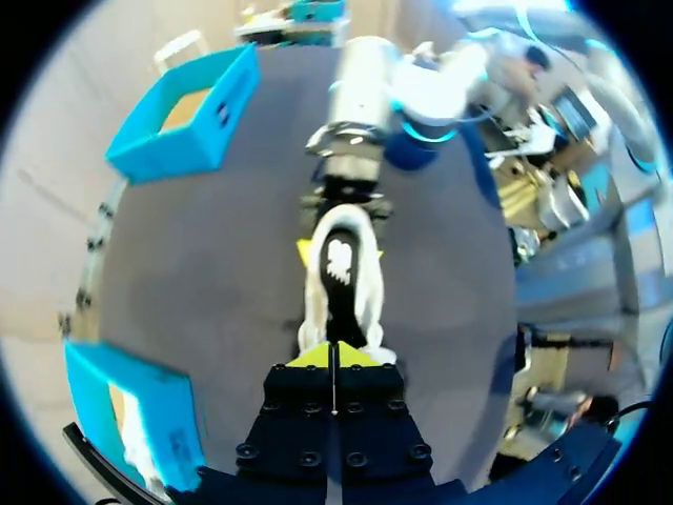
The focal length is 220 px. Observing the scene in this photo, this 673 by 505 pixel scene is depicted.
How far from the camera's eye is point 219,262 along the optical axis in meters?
0.349

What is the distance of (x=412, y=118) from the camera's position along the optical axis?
0.904 ft

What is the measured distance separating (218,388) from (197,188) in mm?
388

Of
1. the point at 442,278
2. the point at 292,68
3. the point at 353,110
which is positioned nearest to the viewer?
the point at 353,110

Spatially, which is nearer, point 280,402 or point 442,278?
point 280,402

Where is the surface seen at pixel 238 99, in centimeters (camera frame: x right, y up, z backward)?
(-23.2, 37.9, -39.7)

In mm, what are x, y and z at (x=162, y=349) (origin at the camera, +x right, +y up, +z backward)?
(-326, -175, -299)

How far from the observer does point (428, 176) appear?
0.414m

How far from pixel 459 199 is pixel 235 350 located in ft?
1.679

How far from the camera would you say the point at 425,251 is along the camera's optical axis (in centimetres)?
37.1

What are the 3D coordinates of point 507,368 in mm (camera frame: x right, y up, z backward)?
(360, -232, -316)

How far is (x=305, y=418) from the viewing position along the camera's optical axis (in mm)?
63

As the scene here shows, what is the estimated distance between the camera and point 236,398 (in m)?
0.291

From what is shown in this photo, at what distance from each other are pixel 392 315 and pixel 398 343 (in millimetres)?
48

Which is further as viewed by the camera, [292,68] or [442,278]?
[292,68]

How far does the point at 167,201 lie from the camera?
37.5cm

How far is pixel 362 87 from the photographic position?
0.240m

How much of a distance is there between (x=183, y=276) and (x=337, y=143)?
34.3 cm

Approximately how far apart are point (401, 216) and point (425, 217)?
0.050 metres

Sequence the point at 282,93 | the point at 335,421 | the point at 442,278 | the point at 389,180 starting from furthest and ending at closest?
the point at 282,93 → the point at 389,180 → the point at 442,278 → the point at 335,421

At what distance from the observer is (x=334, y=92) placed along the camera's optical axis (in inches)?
10.03

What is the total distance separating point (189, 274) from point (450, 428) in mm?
568

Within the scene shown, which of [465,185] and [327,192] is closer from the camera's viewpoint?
[327,192]
